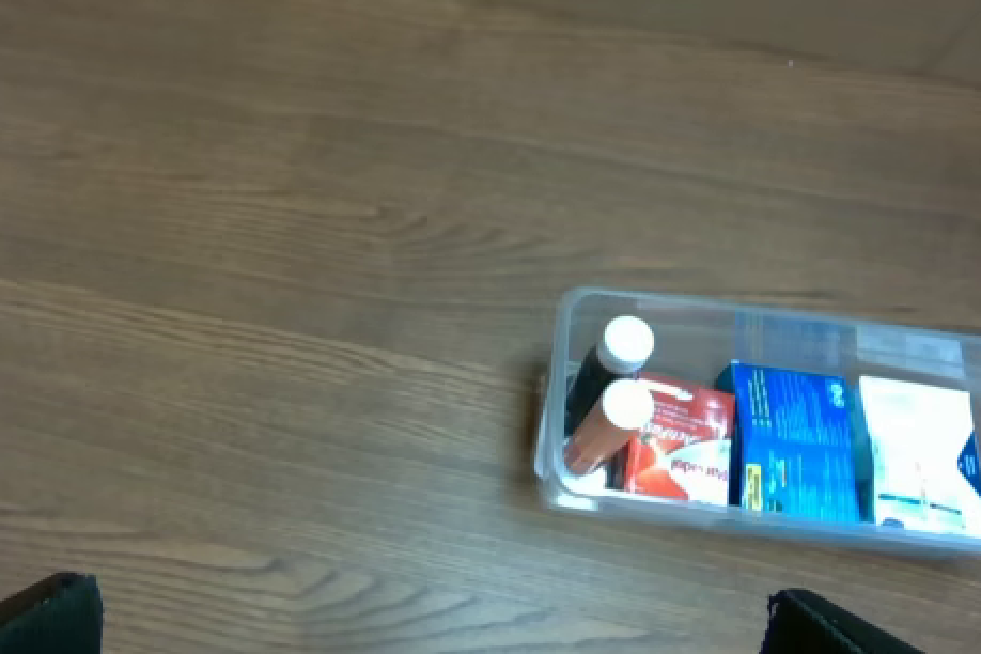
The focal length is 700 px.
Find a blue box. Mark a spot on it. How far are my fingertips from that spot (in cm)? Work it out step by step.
Where the fingertips would meet: at (423, 616), depth ≈ 9.5 cm
Blue box: at (791, 443), depth ≈ 46.6 cm
Ahead = object depth - fingertip depth = 46.6 - 9.5 = 37.1 cm
Right of the fingertips ≈ 24.5 cm
Down from the fingertips ≈ 1.6 cm
Distance = √(ahead² + right² + down²) = √(37.1² + 24.5² + 1.6²) = 44.5 cm
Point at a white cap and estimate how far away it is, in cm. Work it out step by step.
Position in the image: (629, 338)
Edges: (597, 345), (652, 345)
Apparent size = 652 - 597 = 55 px
Physical size ≈ 3.1 cm
Distance = focal length × physical size / apparent size = 700 × 3.1 / 55 = 39.5 cm
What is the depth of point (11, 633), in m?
0.076
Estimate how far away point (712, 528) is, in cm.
47.8
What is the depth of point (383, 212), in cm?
56.4
